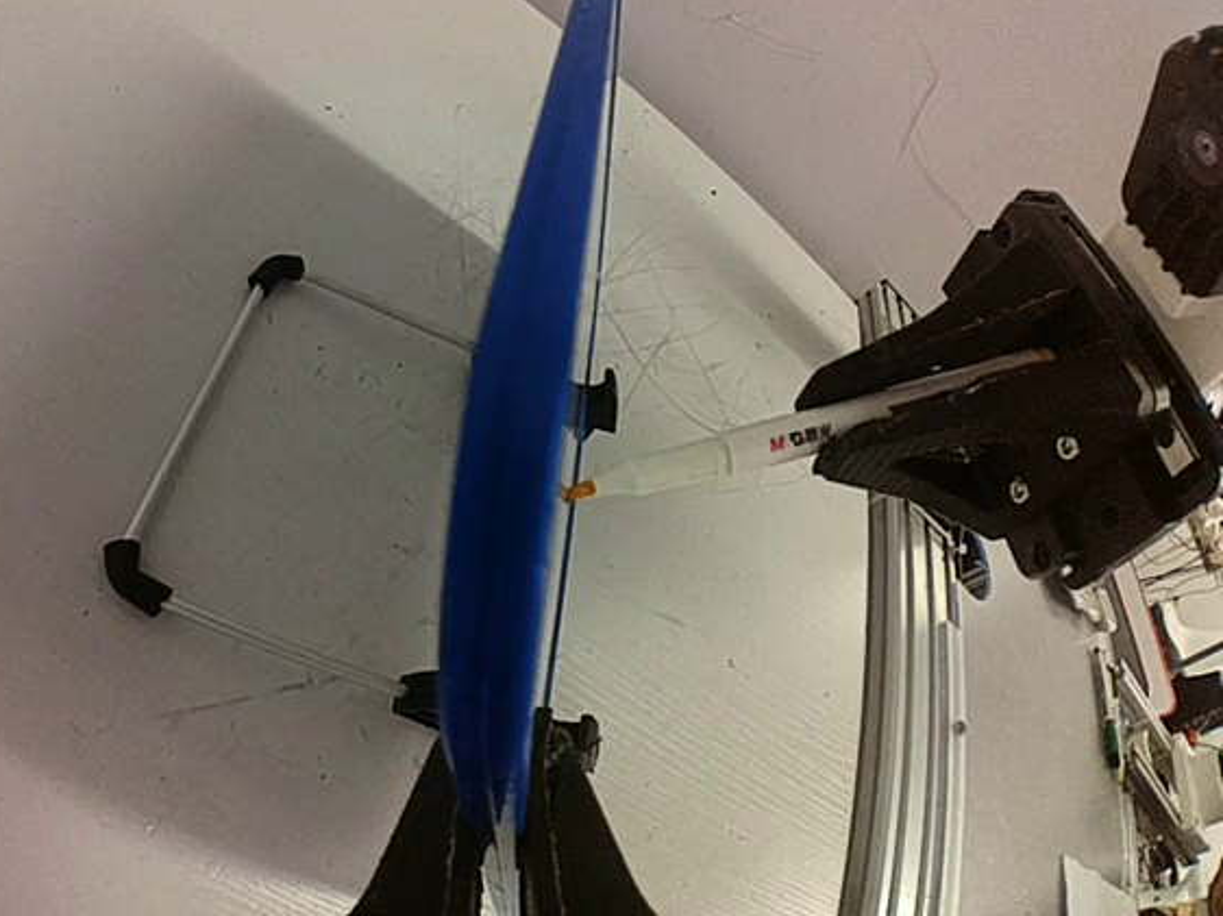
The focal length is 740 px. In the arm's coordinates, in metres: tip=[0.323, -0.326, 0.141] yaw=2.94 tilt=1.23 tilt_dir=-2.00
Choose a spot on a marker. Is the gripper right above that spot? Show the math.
Marker: at (784, 438)
Spot straight below the gripper: (253, 820)
Gap right in the image ~ 0.062 m
Gap up in the image ~ 0.071 m
Image right, in the arm's axes = (cos(yaw), sin(yaw)) = (cos(2.94), sin(2.94)) = (-0.980, 0.200)
Image up, in the arm's axes = (-sin(yaw), cos(yaw)) = (-0.200, -0.980)
Move = gap right * image right + gap up * image up = 0.062 * (-0.980, 0.200) + 0.071 * (-0.200, -0.980) = (-0.075, -0.057) m
Target = tip + move = (0.323, -0.326) + (-0.075, -0.057) = (0.248, -0.383) m
Distance to move = sqrt((-0.075)**2 + (-0.057)**2) = 0.094 m
Lined up (within 0.02 m)? 0.094 >= 0.02, so no
